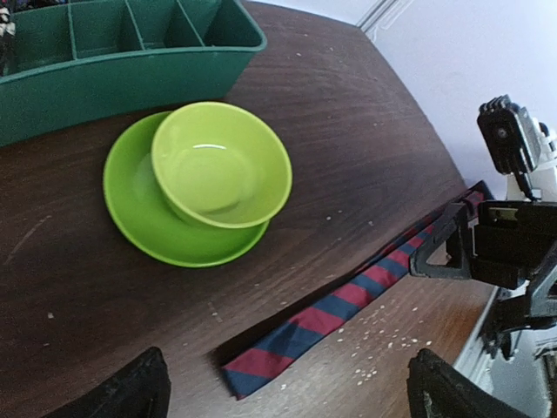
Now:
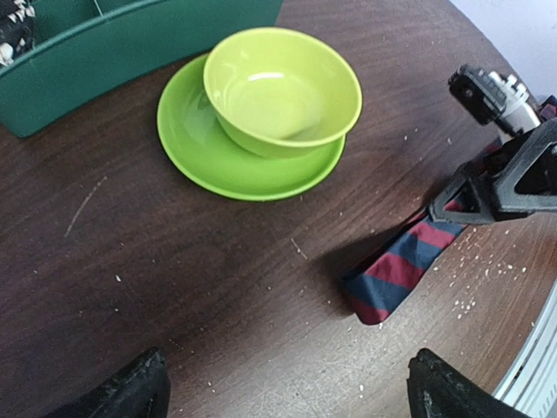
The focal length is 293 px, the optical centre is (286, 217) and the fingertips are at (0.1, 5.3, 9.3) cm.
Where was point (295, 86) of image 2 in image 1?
[233, 160]
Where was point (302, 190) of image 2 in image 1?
[223, 262]
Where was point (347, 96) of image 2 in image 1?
[278, 180]
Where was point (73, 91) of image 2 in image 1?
[33, 123]
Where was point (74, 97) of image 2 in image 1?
[33, 127]
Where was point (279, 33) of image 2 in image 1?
[228, 108]
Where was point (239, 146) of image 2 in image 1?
[173, 212]
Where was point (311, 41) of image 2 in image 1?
[255, 120]
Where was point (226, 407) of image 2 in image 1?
out of view
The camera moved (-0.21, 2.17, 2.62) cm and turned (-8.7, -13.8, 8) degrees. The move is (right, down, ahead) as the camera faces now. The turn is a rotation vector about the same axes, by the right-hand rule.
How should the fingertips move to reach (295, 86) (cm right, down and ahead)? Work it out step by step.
Same point in image 1: (233, 160)
Lens distortion: too large to triangulate
Estimated depth ≈ 23.1 cm
Right of the camera ≈ 0.8 cm
Down from the camera ≈ -11.1 cm
Offset = (right, down, depth) − fingertips = (0.8, -11.1, 23.1) − (0.1, 5.3, 9.3) = (0.7, -16.4, 13.8) cm
If I closed now, would that point be between the fingertips? no
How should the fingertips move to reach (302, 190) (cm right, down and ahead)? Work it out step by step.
Same point in image 1: (223, 262)
Lens distortion: small
With the camera's turn undone = (223, 262) rotated by (8.7, 13.8, -8) degrees = (298, 220)
Shift in y = 220 − 190 = 30 px
Pixels from centre = 220 − 217 = 3 px
Depth = (focal length × move down − pixels from centre × move ahead) ÷ shift = (293 × 2.17 − 3 × 2.62) ÷ 30 = (635.81 − 7.86) ÷ 30 = 627.95 ÷ 30 = 20.9 cm
Right of the camera = (x − centre x) × depth ÷ focal length = (302 − 286) × 20.9 ÷ 293 = 1.1 cm
Down from the camera = (y − centre y) × depth ÷ focal length = (190 − 217) × 20.9 ÷ 293 = -1.9 cm
Offset = (right, down, depth) − fingertips = (1.1, -1.9, 20.9) − (0.1, 5.3, 9.3) = (1.0, -7.2, 11.6) cm
If I closed now, would that point be between the fingertips? no
